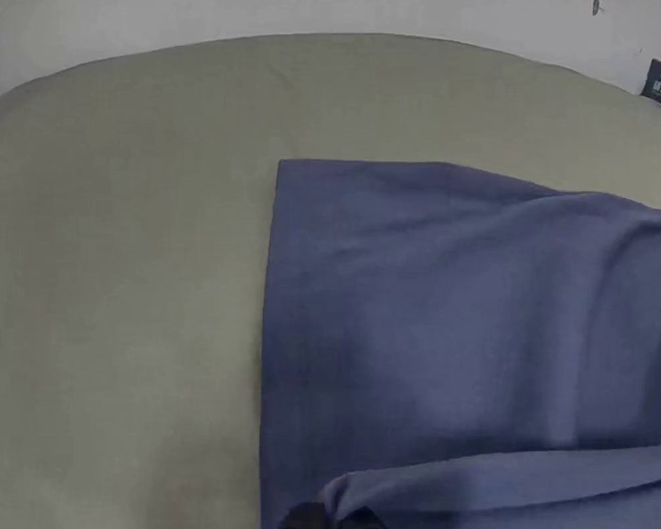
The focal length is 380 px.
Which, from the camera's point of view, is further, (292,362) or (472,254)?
(472,254)

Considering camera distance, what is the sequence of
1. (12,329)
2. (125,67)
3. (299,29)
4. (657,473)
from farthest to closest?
(299,29)
(125,67)
(12,329)
(657,473)

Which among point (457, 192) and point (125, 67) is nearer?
point (457, 192)

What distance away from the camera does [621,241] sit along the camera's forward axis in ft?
0.68

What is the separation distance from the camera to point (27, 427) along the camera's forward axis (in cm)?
12.4

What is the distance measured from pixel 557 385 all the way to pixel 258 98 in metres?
0.36

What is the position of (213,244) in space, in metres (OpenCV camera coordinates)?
(-0.064, -0.013, 0.202)

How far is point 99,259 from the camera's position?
7.79 inches

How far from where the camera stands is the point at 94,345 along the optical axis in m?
0.16

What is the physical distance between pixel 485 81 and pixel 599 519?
20.22 inches

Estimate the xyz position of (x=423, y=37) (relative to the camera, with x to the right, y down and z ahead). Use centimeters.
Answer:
(18.7, -48.9, 70.5)

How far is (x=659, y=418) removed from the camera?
0.442 feet

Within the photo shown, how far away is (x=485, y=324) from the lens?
165 mm

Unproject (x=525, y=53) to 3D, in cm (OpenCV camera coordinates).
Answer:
(44.0, -52.2, 74.1)

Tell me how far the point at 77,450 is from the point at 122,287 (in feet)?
0.29

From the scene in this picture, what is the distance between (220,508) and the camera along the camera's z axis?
108 millimetres

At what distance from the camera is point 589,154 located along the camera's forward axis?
325 millimetres

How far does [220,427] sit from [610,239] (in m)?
0.25

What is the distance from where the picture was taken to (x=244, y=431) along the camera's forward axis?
129mm

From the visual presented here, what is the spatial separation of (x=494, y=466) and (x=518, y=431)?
2.4 centimetres

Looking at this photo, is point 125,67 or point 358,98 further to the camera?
point 125,67

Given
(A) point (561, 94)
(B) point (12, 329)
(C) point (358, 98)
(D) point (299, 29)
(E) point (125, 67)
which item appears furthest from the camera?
(D) point (299, 29)
